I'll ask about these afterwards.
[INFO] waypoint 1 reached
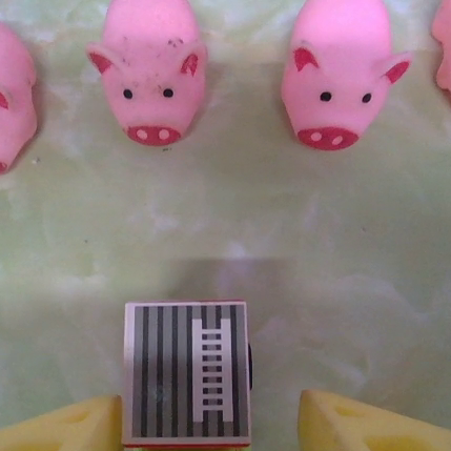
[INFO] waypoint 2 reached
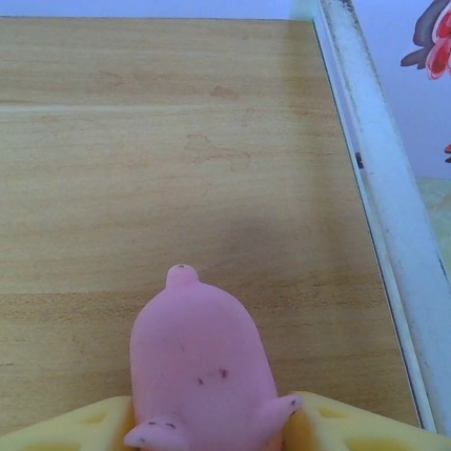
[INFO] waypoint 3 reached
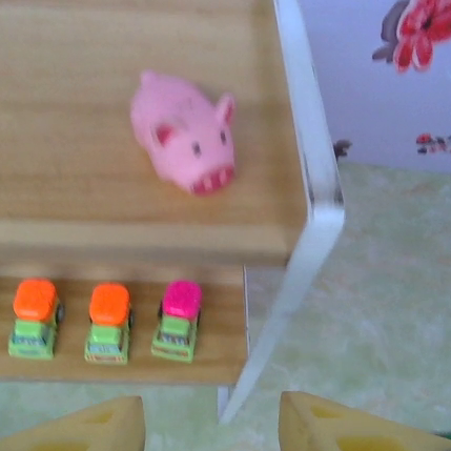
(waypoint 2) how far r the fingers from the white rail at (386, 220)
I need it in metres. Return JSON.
{"estimate_m": 0.061}
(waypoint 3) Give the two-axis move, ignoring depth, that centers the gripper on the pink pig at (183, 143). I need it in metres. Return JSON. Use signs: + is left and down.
{"left_m": 0.009, "down_m": -0.047}
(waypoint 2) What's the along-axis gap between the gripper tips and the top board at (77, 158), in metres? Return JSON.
{"estimate_m": 0.065}
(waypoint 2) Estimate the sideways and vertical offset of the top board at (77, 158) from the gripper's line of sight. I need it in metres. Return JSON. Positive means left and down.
{"left_m": 0.043, "down_m": -0.044}
